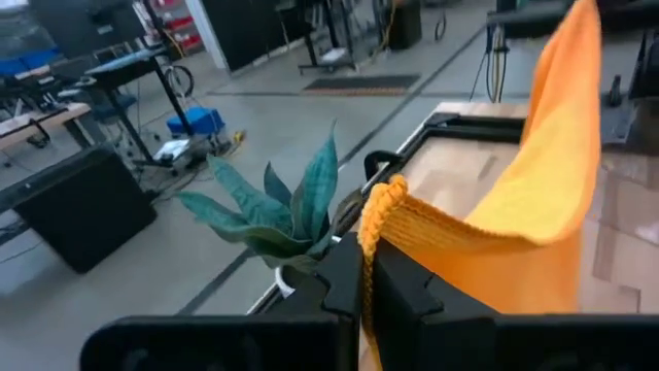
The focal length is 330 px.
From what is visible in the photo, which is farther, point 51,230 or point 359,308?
point 51,230

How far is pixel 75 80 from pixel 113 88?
272 mm

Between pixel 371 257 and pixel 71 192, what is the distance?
2488 millimetres

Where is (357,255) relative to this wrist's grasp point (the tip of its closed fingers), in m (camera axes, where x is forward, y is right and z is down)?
(-0.023, -0.003, -0.002)

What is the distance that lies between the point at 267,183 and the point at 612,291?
0.40m

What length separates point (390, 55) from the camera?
14.290ft

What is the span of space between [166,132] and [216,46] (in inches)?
81.06

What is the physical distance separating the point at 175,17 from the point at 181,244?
454.0cm

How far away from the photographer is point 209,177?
2.82 meters

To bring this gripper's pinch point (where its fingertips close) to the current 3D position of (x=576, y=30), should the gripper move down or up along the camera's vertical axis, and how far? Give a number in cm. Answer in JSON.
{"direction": "up", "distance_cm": 13.7}

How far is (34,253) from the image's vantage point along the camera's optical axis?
2488mm

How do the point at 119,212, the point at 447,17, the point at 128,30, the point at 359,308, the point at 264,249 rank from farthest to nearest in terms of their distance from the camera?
the point at 447,17
the point at 128,30
the point at 119,212
the point at 264,249
the point at 359,308

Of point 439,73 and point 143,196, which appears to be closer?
point 143,196

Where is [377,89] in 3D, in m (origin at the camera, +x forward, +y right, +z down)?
(3.495, 0.472, -1.043)

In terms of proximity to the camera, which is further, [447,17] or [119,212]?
[447,17]

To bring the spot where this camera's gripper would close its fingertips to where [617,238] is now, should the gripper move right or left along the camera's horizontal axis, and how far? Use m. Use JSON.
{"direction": "right", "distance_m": 0.341}

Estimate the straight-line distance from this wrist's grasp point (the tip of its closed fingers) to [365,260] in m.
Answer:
0.02

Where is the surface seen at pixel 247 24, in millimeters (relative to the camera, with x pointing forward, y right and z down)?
(5083, -1300, -2521)

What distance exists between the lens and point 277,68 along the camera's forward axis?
5.18 metres

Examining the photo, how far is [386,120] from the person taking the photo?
284.4 centimetres

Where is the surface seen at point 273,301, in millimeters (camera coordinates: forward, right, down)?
(439, -78, 149)

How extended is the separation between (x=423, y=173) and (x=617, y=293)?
1.091 feet

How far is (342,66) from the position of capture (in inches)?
175.39

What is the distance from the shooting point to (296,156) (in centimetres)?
271.6

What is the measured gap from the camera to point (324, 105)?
3.48 meters

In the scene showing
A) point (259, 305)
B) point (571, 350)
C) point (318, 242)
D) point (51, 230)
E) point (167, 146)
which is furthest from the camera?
point (167, 146)

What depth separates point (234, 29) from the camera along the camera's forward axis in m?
5.03
